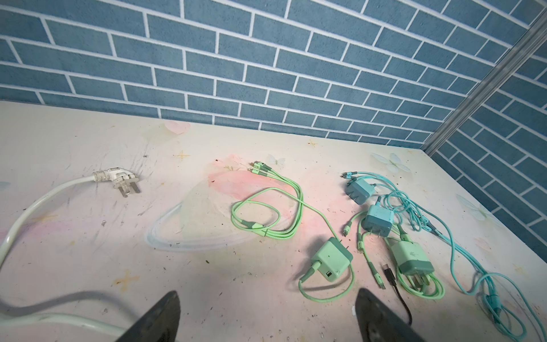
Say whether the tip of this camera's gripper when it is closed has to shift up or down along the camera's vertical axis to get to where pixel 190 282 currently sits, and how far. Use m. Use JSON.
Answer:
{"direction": "down", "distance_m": 0.057}

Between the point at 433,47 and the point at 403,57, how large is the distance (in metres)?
0.072

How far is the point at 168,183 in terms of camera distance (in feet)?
1.050

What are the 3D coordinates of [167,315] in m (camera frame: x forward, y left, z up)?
(0.080, 0.041, -0.050)

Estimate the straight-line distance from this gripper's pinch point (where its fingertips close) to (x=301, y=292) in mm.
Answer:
181

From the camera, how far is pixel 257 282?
0.252 metres

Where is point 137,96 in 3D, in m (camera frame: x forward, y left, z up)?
(0.425, 0.284, 0.188)

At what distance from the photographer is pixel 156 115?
46.1 cm

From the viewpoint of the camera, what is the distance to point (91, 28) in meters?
0.337

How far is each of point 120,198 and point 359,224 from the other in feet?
1.318

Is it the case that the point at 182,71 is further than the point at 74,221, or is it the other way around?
the point at 182,71

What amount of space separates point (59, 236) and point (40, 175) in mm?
114

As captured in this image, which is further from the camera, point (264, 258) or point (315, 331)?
point (264, 258)

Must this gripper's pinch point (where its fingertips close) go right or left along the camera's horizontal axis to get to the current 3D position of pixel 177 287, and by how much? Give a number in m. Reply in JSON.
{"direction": "left", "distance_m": 0.103}

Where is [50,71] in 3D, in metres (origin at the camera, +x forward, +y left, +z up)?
(0.366, 0.410, 0.208)

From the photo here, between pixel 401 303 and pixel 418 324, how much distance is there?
0.094 ft

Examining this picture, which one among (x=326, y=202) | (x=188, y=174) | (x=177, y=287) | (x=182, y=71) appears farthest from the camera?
(x=182, y=71)

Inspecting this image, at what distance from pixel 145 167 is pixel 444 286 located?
1.777 ft

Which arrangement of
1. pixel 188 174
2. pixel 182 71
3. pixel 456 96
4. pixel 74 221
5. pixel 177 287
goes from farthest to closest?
1. pixel 456 96
2. pixel 182 71
3. pixel 188 174
4. pixel 74 221
5. pixel 177 287

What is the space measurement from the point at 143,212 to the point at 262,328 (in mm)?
216

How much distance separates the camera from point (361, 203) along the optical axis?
0.397 metres

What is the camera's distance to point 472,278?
0.350 m

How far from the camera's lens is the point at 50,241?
8.90 inches

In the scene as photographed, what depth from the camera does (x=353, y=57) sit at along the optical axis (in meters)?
0.448

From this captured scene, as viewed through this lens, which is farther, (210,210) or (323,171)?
(323,171)

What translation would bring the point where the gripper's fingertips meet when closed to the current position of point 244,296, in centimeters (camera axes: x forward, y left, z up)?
(14.2, 2.6, -7.5)

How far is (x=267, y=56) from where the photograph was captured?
41.5 centimetres
